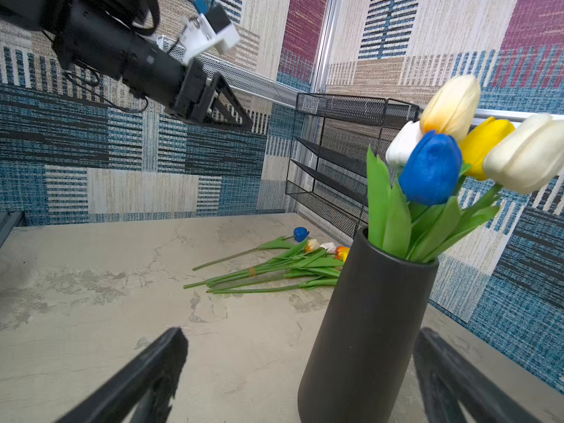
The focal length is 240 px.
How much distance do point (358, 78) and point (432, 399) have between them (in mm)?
783

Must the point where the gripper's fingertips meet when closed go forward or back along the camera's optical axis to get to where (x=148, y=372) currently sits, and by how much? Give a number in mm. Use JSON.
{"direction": "back", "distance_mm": 18}

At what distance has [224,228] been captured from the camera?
2.223 ft

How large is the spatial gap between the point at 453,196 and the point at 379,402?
0.182 meters

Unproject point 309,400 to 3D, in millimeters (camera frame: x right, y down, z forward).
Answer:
(30, 183, 247)

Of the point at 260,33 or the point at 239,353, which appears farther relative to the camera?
the point at 260,33

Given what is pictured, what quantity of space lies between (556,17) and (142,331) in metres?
0.796

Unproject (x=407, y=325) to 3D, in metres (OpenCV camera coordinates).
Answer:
(0.104, 0.088, 0.189)

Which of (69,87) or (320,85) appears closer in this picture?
(69,87)

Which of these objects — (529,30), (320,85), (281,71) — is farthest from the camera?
(320,85)

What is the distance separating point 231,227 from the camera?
2.271 feet

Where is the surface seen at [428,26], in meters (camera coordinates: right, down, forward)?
(0.344, -0.406, 0.527)

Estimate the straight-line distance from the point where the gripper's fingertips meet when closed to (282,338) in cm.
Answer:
30.3

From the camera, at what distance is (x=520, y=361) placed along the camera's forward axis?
16.51 inches

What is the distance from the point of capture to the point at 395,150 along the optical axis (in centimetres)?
18.6

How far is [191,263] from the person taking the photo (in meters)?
0.505

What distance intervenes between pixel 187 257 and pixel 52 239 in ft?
0.810

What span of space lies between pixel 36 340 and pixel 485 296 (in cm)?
73.4

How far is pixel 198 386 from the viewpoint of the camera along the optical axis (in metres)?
0.287

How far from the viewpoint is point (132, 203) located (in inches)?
26.69

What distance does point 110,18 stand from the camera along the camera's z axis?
26.1cm

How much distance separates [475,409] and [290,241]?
618 millimetres

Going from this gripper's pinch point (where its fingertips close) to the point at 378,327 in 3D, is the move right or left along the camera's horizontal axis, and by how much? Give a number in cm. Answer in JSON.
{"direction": "right", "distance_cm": 7.4}

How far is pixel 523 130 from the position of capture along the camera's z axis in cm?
12.6

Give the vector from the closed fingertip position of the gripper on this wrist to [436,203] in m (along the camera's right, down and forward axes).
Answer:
(0.096, -0.054, 0.055)

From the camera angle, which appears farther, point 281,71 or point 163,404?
point 281,71

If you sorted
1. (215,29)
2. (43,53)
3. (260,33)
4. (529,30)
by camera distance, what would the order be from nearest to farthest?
(215,29)
(529,30)
(43,53)
(260,33)
